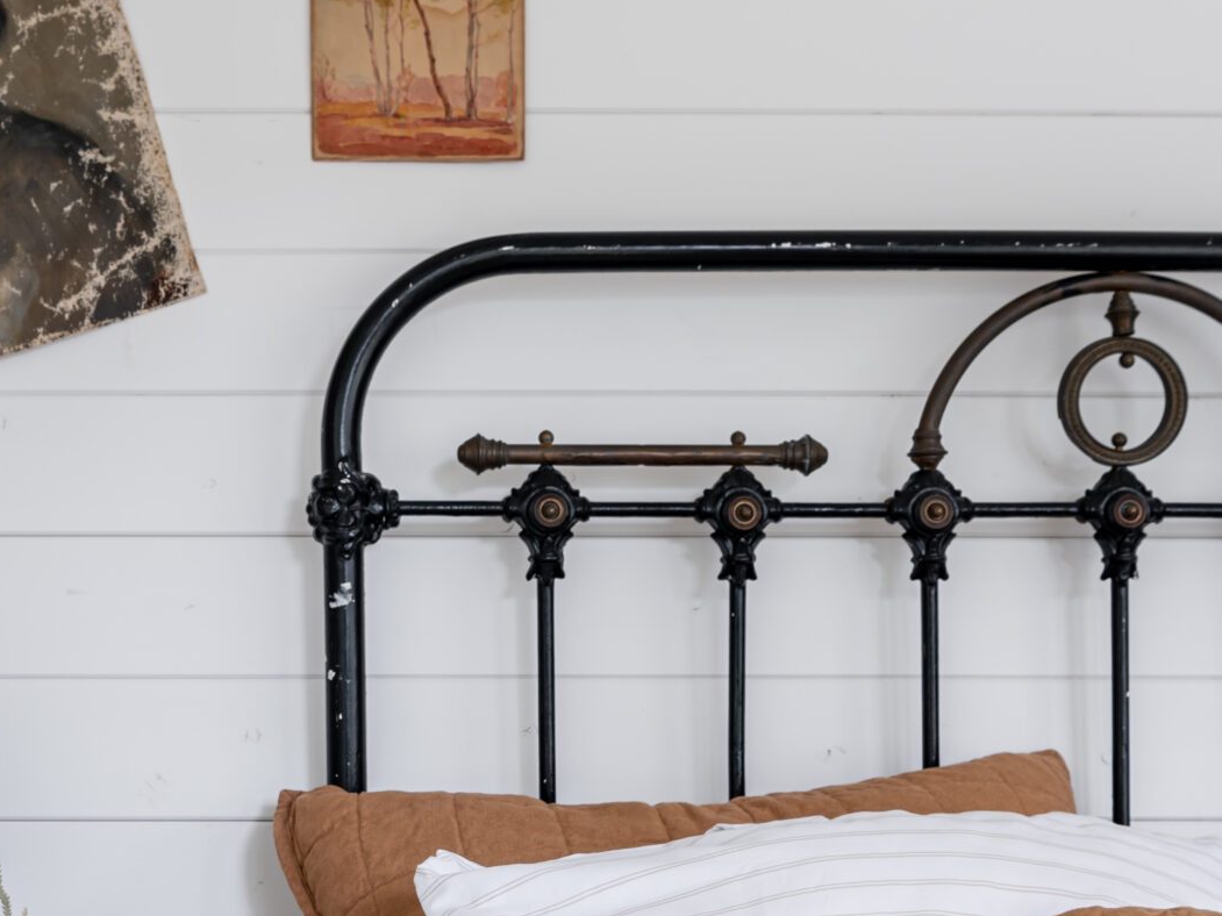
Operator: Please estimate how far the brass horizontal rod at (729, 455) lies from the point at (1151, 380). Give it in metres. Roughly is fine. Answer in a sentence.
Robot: As the crow flies, the brass horizontal rod at (729, 455) to the point at (1151, 380) is 0.4m.
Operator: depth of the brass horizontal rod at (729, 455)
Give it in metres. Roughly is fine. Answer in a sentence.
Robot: The estimated depth of the brass horizontal rod at (729, 455) from the camera is 2.2m.
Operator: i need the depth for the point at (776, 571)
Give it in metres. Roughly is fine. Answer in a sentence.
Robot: Seen from the camera, the point at (776, 571) lies at a depth of 2.2m.
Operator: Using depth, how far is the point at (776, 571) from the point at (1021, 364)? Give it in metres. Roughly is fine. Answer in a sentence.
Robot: A string stretched from the point at (776, 571) to the point at (1021, 364) would measure 0.3m.
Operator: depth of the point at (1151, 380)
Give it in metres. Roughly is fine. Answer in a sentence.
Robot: Relative to the camera, the point at (1151, 380) sits at a depth of 2.2m.
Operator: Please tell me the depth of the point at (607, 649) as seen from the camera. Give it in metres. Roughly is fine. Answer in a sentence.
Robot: From the look of it, the point at (607, 649) is 2.2m from the camera.
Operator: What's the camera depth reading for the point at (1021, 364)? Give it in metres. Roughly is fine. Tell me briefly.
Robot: The point at (1021, 364) is at a depth of 2.2m.
